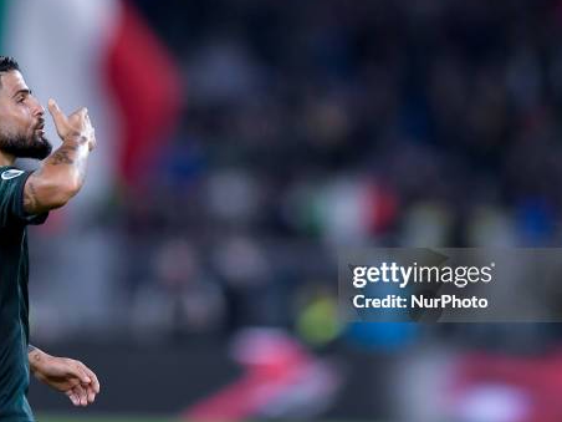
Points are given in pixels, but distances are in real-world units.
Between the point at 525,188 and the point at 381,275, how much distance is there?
19.1 m

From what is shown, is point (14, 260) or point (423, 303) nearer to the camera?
point (14, 260)

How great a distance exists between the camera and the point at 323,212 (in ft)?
108

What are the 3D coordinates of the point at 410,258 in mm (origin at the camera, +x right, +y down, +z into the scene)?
(730, 266, 17348)

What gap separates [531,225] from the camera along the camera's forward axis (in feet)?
106

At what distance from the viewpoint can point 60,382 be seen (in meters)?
10.3

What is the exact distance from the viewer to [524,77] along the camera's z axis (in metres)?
38.0

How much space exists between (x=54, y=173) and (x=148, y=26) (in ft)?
104

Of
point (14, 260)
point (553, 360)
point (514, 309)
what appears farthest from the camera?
point (553, 360)

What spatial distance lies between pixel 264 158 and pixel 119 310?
241 inches

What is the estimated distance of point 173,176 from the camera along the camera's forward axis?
1370 inches

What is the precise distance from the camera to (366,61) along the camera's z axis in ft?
129

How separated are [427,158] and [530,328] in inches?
298

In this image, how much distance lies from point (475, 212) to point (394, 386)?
3561 mm

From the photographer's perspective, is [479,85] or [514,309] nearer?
[514,309]

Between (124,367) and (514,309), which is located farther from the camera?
(124,367)

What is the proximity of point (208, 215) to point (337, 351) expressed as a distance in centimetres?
382

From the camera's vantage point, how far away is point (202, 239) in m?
30.9

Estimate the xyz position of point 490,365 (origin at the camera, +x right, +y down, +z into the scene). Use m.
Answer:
(1.92, 1.41, 28.26)

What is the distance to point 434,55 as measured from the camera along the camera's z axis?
128 ft

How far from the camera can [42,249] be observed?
29.4 m

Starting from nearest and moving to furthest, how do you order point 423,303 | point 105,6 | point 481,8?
1. point 423,303
2. point 105,6
3. point 481,8

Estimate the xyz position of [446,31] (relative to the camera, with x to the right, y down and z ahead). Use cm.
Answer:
(213, -230, 3969)
